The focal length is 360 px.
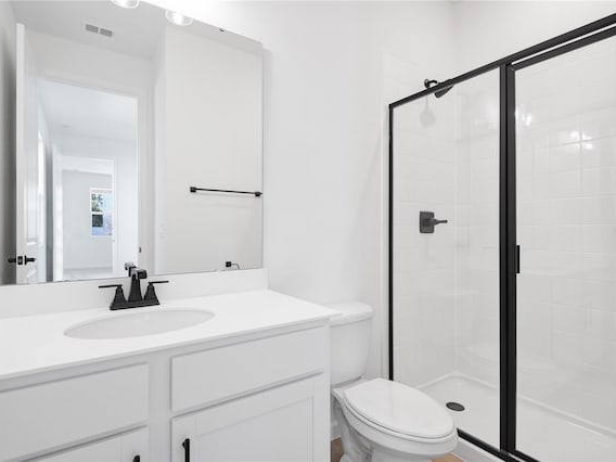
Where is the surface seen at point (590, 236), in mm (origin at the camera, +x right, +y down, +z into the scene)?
(1385, 29, 1787)

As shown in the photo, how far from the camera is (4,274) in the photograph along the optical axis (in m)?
1.10

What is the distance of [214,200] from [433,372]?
165 centimetres

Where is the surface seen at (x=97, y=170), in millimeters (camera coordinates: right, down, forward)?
(-741, -212, 1269)

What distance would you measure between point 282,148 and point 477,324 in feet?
5.12

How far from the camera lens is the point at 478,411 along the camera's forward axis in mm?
1941

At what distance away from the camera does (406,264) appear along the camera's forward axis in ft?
6.87

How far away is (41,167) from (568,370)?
2470 mm

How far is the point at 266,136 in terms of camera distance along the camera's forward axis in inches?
64.2

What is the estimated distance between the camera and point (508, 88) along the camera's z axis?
1.56 meters

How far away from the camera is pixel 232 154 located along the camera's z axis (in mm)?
1536

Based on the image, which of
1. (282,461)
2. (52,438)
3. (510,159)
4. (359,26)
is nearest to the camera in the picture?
(52,438)

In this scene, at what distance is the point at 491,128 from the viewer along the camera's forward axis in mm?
2096

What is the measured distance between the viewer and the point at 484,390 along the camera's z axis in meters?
2.10

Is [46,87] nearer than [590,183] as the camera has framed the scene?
Yes

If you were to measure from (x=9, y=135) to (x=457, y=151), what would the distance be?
219 centimetres

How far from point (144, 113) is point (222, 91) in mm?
329

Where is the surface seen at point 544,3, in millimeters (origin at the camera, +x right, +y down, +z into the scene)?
(1300, -1247, 1998)

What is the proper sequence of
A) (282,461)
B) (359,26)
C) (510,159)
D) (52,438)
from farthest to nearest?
(359,26) > (510,159) > (282,461) > (52,438)

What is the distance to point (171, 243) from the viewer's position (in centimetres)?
140

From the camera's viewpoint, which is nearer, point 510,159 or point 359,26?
point 510,159

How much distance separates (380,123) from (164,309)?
4.89ft
